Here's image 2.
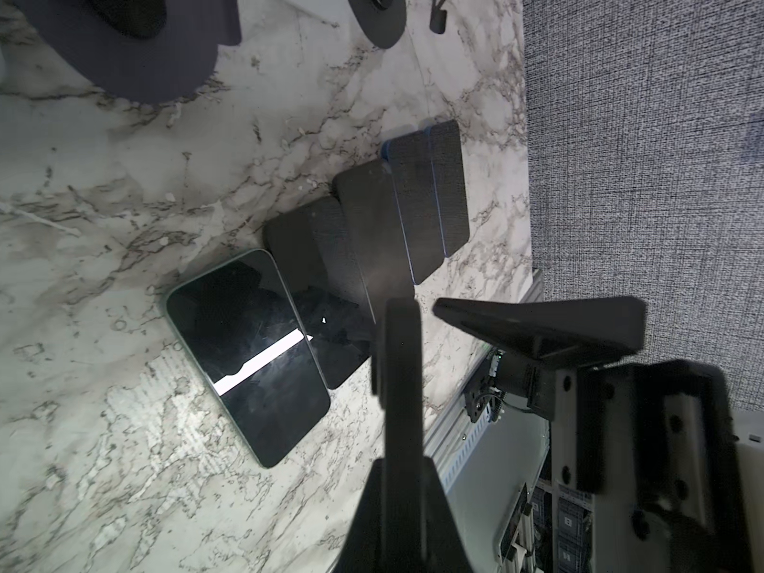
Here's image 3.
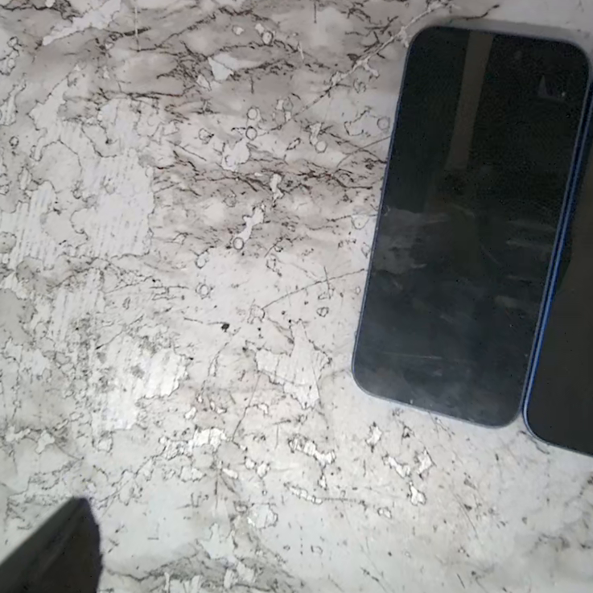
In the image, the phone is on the right.
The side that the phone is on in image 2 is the left.
